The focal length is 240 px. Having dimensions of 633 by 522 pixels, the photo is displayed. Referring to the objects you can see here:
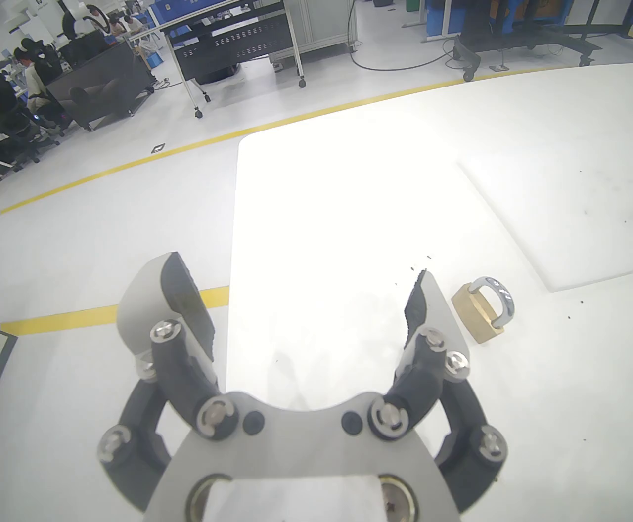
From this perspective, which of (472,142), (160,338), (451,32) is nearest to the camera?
(160,338)

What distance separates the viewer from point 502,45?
5.717ft

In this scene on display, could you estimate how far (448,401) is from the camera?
0.079 m

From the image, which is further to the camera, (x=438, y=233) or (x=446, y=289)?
(x=438, y=233)

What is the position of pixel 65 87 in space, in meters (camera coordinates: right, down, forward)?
(-2.637, -1.885, 2.283)

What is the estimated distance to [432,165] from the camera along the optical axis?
31.6 cm

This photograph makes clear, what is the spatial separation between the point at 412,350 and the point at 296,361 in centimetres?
16.0

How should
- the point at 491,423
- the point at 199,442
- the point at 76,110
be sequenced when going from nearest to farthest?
1. the point at 199,442
2. the point at 491,423
3. the point at 76,110

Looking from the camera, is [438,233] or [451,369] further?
[438,233]

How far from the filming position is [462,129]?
343 millimetres

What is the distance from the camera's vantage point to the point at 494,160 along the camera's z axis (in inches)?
11.79

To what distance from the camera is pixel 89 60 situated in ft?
7.196

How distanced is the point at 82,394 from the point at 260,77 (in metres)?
3.107

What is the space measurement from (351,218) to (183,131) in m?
2.474

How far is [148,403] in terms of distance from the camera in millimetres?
75

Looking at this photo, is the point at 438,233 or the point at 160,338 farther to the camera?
the point at 438,233

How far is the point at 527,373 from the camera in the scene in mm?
179

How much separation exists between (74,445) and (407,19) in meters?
4.917

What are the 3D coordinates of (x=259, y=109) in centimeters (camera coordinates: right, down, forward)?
(-43.2, -136.1, 209.0)

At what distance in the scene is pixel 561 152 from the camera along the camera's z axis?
0.939 ft

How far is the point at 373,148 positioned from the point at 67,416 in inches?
57.21

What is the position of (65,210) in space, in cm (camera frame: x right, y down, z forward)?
(-194.4, -40.1, 178.0)

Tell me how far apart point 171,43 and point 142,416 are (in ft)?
8.595
